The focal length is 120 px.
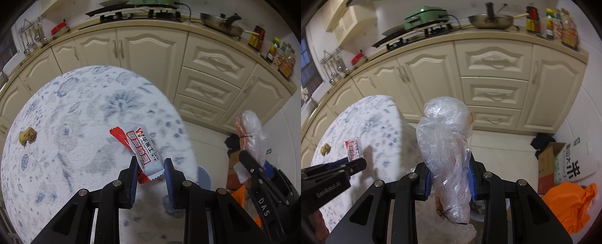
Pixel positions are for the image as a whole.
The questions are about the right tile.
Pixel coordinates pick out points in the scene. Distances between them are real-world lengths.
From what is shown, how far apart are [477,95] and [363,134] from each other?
25.93 inches

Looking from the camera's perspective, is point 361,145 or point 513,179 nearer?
point 361,145

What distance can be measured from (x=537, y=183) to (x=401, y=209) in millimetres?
954

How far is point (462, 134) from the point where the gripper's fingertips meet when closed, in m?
0.037

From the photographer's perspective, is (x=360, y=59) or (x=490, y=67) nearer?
(x=490, y=67)

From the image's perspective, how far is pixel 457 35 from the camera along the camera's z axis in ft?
1.474

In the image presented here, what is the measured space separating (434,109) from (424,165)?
0.175 feet

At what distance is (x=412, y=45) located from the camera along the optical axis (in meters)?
0.539

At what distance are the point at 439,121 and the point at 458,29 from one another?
859 mm

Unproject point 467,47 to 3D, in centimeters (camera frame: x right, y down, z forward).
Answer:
(9.6, -37.8, 49.0)

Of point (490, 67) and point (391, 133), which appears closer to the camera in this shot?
point (391, 133)

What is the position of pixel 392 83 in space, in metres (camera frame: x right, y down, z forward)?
(-0.458, -0.328, 0.833)

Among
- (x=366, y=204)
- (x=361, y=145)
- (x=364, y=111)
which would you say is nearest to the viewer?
(x=366, y=204)

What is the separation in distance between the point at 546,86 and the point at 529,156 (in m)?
0.555

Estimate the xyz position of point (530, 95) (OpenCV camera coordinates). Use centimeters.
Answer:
(49.9, -16.8, 56.6)

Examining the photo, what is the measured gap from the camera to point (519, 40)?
0.356m

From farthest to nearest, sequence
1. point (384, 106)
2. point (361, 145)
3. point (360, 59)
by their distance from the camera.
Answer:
point (360, 59) > point (384, 106) > point (361, 145)

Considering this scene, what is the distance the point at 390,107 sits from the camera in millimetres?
255

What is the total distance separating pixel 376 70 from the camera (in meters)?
0.757

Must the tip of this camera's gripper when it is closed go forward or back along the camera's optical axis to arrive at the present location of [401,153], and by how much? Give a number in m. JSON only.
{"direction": "forward", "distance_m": 0.036}

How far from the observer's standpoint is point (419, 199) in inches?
2.52

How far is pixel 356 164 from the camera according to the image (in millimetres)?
114

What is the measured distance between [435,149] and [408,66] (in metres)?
0.744

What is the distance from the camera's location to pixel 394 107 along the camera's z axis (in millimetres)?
252

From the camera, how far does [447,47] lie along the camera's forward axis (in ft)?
1.686

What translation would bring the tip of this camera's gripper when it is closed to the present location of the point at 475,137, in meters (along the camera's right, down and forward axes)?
(0.223, 0.086, 0.845)

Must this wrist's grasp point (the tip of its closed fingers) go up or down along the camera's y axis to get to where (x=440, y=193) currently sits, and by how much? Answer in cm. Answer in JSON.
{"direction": "down", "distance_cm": 2.4}
